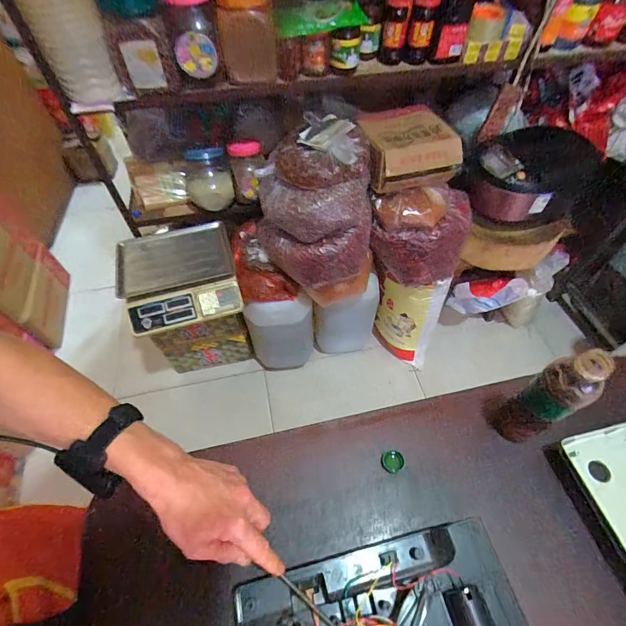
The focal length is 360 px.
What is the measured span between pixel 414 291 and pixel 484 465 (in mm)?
674

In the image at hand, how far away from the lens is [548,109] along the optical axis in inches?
57.78

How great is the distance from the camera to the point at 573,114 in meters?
1.476

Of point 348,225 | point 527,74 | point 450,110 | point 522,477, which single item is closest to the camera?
point 522,477

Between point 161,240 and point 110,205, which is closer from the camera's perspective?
point 161,240

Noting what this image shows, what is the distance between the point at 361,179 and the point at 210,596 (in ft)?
2.947

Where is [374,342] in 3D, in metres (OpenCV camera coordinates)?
(0.257, 0.125, 1.486)

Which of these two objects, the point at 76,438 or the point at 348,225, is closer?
the point at 76,438

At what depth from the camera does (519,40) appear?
109.7 cm

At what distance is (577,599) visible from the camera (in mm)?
462

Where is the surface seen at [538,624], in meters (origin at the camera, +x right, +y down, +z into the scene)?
(0.289, 0.400, 0.457)

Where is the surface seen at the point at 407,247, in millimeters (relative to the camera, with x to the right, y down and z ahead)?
(275, -191, 1035)

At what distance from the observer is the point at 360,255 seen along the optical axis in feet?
3.160

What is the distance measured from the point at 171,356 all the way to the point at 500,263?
1.223 meters

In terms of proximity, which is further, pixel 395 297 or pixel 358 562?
pixel 395 297

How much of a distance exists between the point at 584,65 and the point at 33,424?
6.432 ft

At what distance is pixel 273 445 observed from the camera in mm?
552

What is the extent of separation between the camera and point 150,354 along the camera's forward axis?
1433 mm

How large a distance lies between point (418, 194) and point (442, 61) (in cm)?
51.2

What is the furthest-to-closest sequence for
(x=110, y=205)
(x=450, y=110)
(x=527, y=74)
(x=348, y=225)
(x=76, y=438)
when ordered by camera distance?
(x=110, y=205), (x=450, y=110), (x=527, y=74), (x=348, y=225), (x=76, y=438)

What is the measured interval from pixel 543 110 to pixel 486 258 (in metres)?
0.778

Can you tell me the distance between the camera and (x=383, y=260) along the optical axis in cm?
111.0

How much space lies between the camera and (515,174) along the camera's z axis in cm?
107.0
